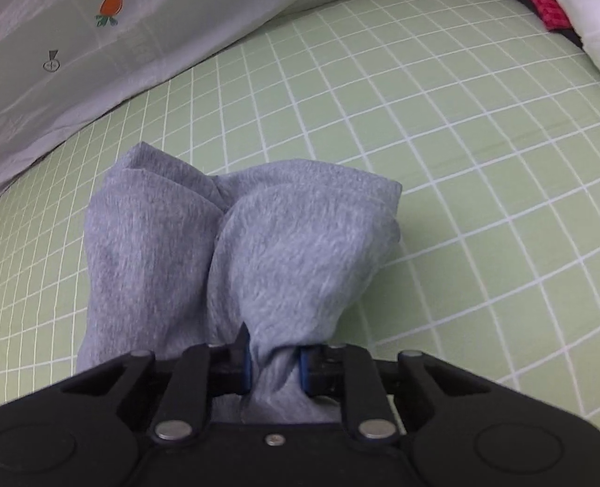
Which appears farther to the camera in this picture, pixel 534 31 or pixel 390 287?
pixel 534 31

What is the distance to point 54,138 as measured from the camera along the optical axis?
46.9 centimetres

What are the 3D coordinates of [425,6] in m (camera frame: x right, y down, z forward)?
(0.160, -0.291, 0.335)

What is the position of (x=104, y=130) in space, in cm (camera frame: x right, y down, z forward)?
(-28.3, -16.6, 43.0)

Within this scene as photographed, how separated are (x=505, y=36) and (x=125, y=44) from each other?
0.47 meters

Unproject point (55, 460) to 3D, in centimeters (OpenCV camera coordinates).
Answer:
(-3.8, 3.5, 3.7)

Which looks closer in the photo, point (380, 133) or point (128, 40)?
point (380, 133)

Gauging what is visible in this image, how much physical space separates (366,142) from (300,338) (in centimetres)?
19.9

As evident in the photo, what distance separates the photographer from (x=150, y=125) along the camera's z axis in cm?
38.5

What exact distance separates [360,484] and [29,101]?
24.48 inches

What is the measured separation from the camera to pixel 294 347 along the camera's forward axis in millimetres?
108

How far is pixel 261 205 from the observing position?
0.15 meters

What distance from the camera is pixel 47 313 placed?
301mm

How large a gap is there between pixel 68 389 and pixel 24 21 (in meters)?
0.48

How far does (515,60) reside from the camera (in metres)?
0.26

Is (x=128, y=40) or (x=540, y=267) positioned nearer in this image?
(x=540, y=267)

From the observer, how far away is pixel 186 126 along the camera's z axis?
1.163 feet

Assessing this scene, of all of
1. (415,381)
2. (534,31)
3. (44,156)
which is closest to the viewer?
(415,381)

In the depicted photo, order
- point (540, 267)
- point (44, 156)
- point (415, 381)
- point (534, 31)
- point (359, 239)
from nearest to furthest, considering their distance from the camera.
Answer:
1. point (415, 381)
2. point (359, 239)
3. point (540, 267)
4. point (534, 31)
5. point (44, 156)

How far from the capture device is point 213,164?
0.31 metres

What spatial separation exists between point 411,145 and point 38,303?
41.6 cm

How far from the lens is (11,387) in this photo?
272 mm

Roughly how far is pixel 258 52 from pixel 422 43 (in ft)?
0.65
